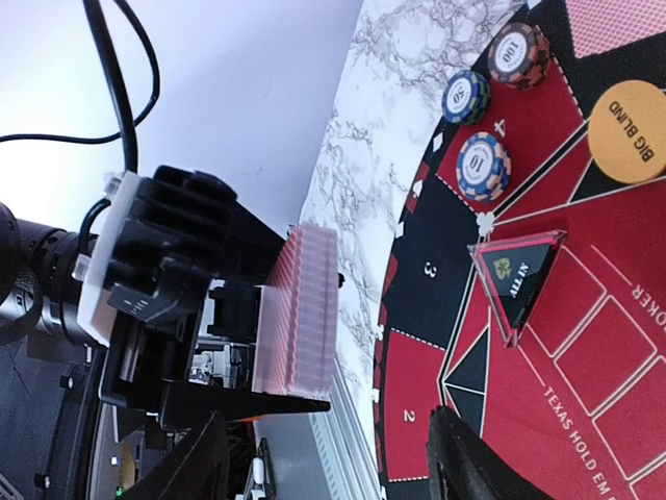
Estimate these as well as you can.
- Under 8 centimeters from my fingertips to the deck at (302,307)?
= yes
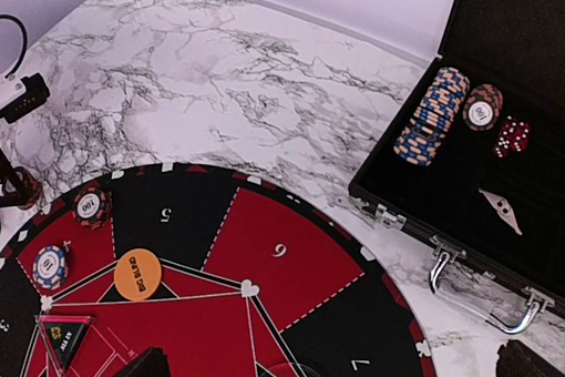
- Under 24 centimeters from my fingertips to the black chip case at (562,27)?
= no
